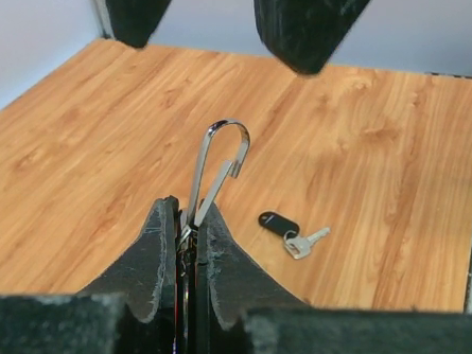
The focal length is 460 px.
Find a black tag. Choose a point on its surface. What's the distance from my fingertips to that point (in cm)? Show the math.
Where the fingertips would meet: at (186, 209), depth ≈ 14.9 cm
Black tag: at (283, 228), depth ≈ 47.7 cm
Ahead = object depth - fingertip depth = 47.7 - 14.9 = 32.8 cm
Right of the fingertips ≈ 9.8 cm
Down from the fingertips ≈ 5.8 cm
Total distance = sqrt(ahead^2 + right^2 + down^2) = sqrt(32.8^2 + 9.8^2 + 5.8^2) = 34.7 cm
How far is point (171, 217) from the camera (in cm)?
12.2
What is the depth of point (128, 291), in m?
0.078
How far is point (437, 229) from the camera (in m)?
0.451
